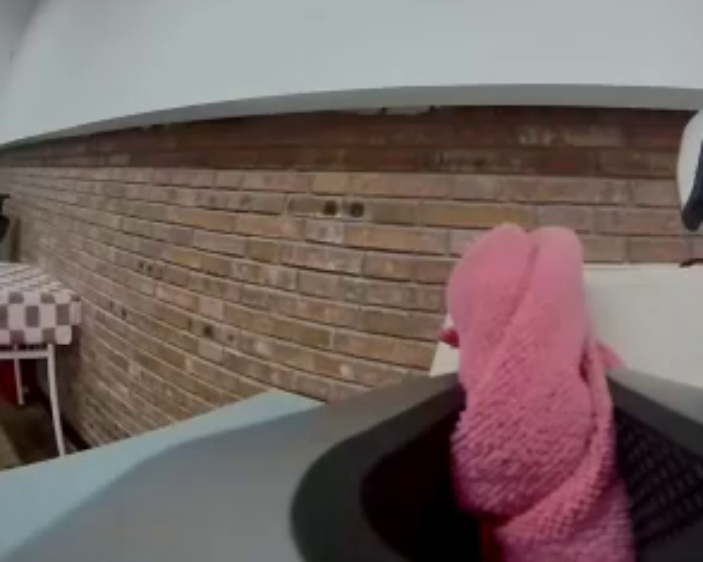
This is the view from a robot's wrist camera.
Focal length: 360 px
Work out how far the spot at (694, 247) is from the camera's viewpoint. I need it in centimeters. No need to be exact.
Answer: 45 cm
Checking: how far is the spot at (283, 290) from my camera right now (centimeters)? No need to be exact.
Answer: 94 cm
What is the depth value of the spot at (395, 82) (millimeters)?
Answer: 627 mm
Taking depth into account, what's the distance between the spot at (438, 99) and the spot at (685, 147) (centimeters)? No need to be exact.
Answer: 55 cm
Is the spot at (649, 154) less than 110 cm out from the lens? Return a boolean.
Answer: true
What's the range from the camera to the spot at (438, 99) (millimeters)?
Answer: 638 mm
